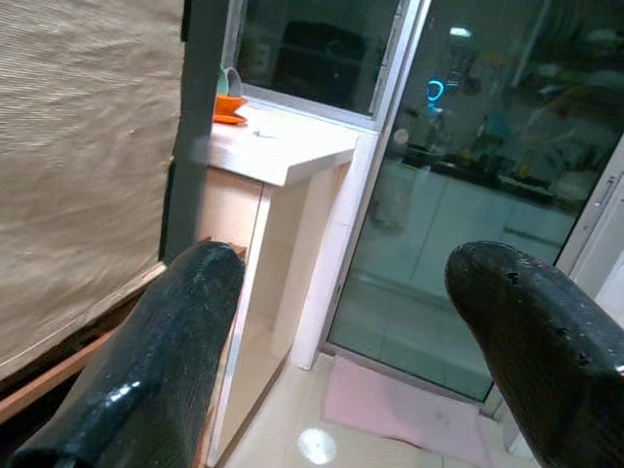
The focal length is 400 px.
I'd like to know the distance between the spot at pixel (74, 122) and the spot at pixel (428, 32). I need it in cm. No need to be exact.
About 103 centimetres
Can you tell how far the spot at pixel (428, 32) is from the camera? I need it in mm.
About 1068 millimetres
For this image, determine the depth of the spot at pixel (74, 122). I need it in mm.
About 293 millimetres
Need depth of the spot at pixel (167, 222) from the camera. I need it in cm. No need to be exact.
About 46 centimetres
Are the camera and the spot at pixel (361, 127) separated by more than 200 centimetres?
Nope
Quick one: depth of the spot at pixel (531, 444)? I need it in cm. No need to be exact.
About 7 centimetres
